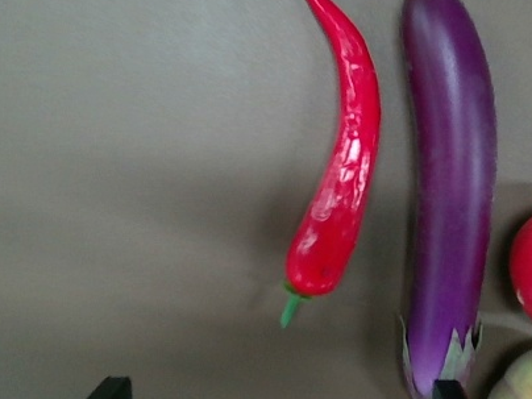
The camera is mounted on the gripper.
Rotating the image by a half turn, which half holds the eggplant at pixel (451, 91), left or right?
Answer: Left
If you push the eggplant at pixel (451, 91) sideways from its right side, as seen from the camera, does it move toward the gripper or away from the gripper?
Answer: Toward the gripper
